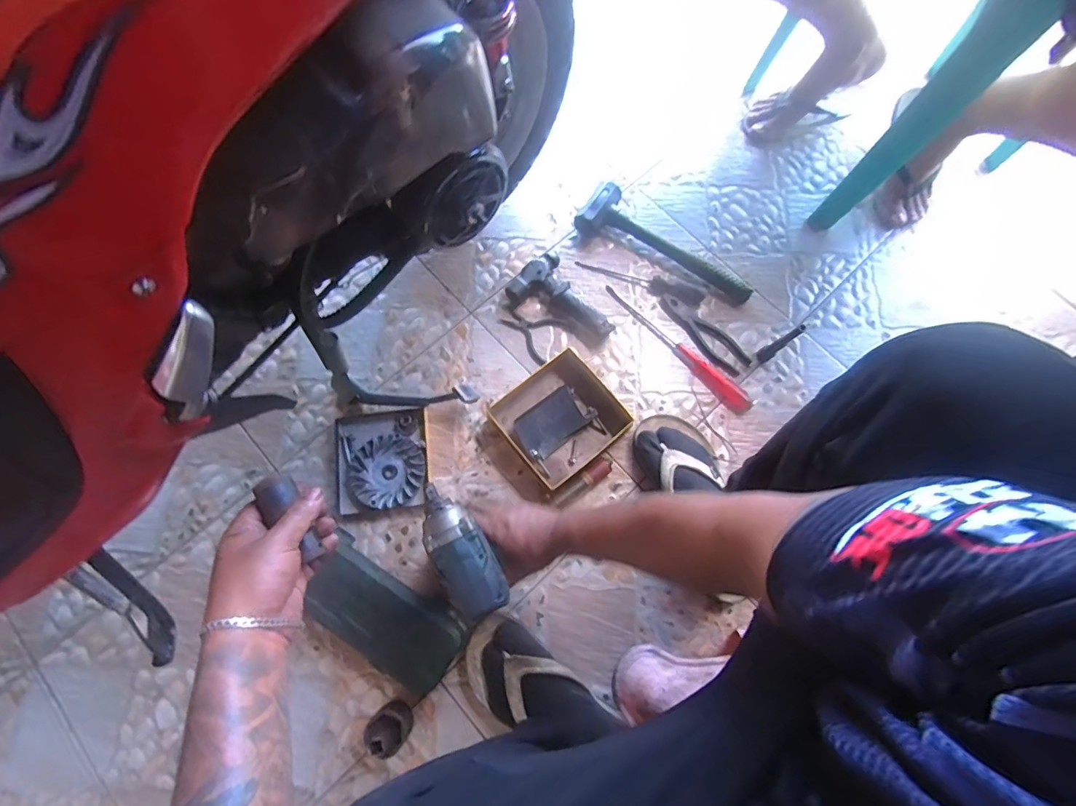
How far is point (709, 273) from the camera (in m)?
0.841
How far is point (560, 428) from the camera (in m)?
0.735
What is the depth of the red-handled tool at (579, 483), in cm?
74.0
